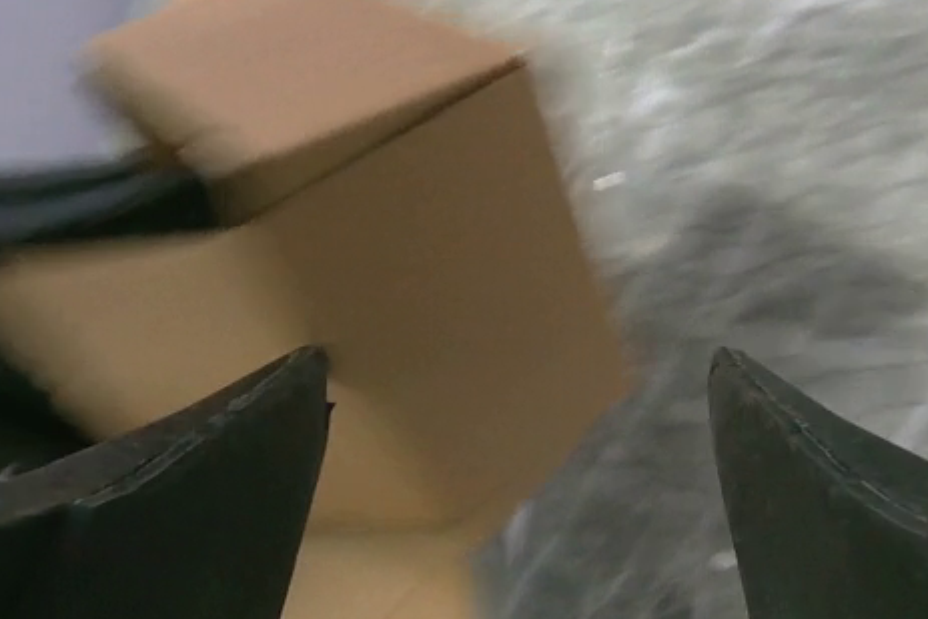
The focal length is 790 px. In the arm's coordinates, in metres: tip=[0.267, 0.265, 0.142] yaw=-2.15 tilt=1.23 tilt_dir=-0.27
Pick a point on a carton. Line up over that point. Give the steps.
Carton: pixel (371, 143)
Where the gripper would land: (803, 405)
Gap right in the image ~ -0.001 m
Gap up in the image ~ 0.035 m
Image right, in the arm's axes = (cos(yaw), sin(yaw)) = (cos(-2.15), sin(-2.15)) = (-0.547, -0.837)
Image up, in the arm's axes = (-sin(yaw), cos(yaw)) = (0.837, -0.547)
Move = gap right * image right + gap up * image up = -0.001 * (-0.547, -0.837) + 0.035 * (0.837, -0.547) = (0.030, -0.018) m
Goal = tip + move = (0.267, 0.265) + (0.030, -0.018) = (0.297, 0.247) m
Distance to move = sqrt(0.030**2 + (-0.018)**2) = 0.035 m
Lined up before the move (within 0.02 m)? 0.035 >= 0.02, so no
